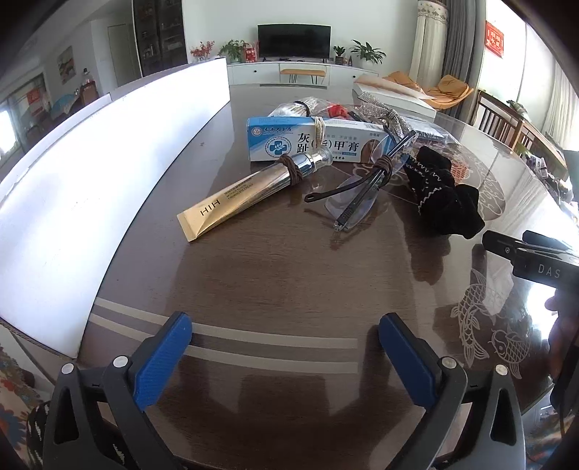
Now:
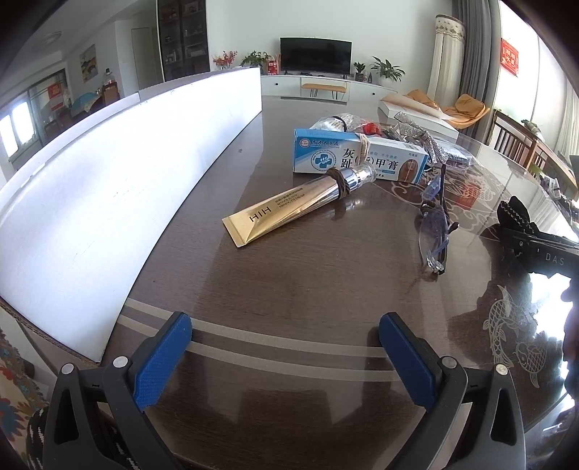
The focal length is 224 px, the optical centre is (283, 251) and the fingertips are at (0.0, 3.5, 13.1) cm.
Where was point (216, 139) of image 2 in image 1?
[175, 135]
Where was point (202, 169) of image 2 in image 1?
[163, 166]
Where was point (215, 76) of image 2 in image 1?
[175, 73]
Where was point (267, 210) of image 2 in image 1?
[217, 203]
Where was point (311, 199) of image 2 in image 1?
[261, 188]
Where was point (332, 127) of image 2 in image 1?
[291, 112]
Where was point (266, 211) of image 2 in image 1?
[215, 204]
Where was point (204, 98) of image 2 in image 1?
[163, 97]
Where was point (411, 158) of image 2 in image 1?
[373, 138]
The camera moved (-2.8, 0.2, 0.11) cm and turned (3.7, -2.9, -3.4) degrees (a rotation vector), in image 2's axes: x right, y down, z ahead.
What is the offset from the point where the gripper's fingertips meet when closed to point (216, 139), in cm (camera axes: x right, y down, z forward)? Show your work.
Match in image 1: (175, 135)
Lens distortion: too large to triangulate
Depth ~ 23.2 cm
Right of the camera ~ -7.9 cm
Down from the camera ~ -13.2 cm
From the fingertips = (right, down, depth) - fingertips = (-7.9, -13.2, 23.2) - (0.0, 3.5, 13.1) = (-7.9, -16.7, 10.1) cm
Would closing now pinch that exact spot? no
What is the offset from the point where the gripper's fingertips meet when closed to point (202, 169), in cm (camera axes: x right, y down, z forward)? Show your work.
Match in image 1: (163, 166)
Lens distortion: too large to triangulate
Depth ~ 21.5 cm
Right of the camera ~ -8.6 cm
Down from the camera ~ -8.7 cm
From the fingertips = (right, down, depth) - fingertips = (-8.6, -8.7, 21.5) - (0.0, 3.5, 13.1) = (-8.6, -12.2, 8.4) cm
Would closing now pinch that exact spot? no
